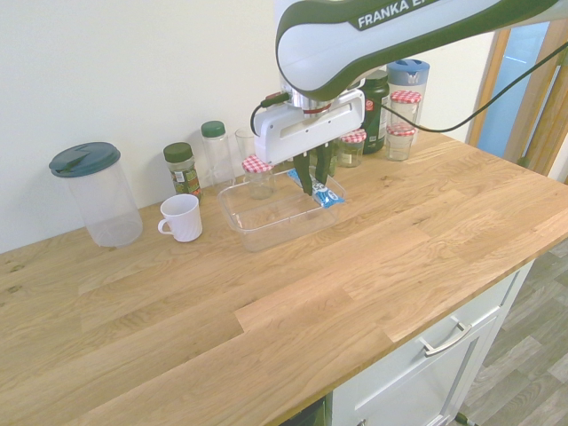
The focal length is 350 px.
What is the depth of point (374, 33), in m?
0.31
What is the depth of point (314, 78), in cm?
35.6
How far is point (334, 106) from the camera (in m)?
0.55
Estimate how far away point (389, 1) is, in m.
0.29
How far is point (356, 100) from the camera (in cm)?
56.4
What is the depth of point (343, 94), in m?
0.52
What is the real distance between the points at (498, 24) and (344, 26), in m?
0.12
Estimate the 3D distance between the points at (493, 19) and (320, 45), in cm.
14.3
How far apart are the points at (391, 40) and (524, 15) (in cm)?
9.6
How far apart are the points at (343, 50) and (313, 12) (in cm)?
4.6
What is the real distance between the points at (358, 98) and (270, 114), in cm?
15.7
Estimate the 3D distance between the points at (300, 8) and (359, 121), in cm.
28.0
